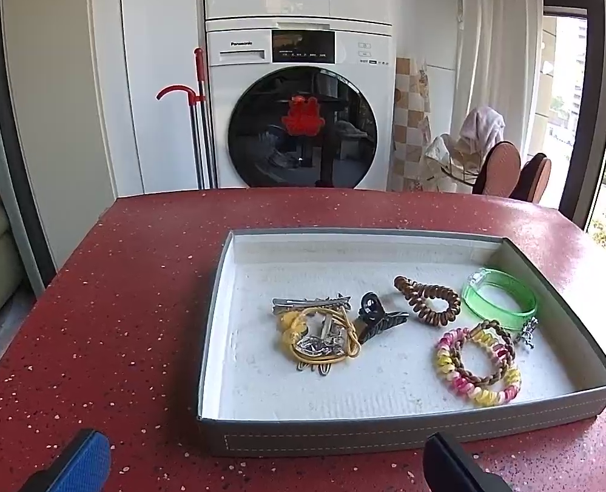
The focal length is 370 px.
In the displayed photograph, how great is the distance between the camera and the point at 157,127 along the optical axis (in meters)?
1.143

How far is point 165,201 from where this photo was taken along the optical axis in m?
0.513

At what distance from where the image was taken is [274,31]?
1.035 meters

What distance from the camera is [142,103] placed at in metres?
1.097

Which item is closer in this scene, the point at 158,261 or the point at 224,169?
the point at 158,261

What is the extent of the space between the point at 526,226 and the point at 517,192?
20.69 inches

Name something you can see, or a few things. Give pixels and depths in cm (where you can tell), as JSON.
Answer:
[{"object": "grey tray", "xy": [406, 438], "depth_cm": 17.6}, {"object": "brown braid", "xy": [479, 364], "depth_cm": 24.1}, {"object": "brown spiral tie", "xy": [429, 293]}, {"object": "red-handled mop", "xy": [201, 71], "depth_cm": 88.7}, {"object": "green bangle", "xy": [498, 293]}]

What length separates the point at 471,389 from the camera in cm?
21.4

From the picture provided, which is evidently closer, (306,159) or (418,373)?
(418,373)

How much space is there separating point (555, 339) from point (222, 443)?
282 millimetres

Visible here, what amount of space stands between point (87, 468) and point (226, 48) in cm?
119.3

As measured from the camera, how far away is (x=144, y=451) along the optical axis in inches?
6.92

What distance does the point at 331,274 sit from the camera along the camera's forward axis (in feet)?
1.109

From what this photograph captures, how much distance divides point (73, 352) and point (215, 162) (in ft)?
3.444

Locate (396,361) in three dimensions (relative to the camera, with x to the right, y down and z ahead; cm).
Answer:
(6.6, 7.7, 24.4)

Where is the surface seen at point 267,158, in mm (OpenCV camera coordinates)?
(-112, -299, 1238)

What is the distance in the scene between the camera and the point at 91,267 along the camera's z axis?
1.170 ft

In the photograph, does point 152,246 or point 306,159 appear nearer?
point 152,246
